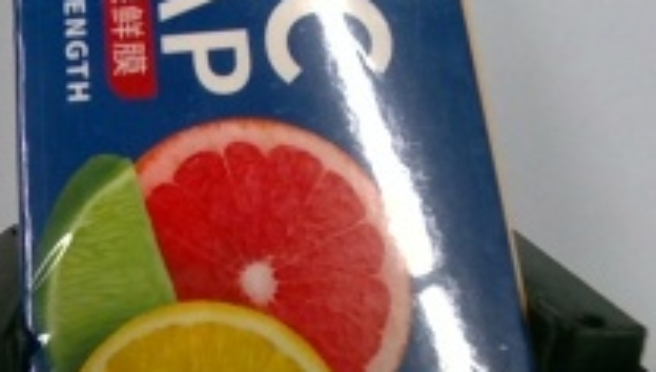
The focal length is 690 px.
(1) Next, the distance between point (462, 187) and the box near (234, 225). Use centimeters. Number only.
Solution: 2.7
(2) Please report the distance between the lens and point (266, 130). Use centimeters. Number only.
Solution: 8.1
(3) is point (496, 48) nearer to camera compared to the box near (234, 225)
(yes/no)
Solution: No
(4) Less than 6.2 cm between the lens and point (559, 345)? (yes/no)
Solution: No
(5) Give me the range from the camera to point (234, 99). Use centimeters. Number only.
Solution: 8.1
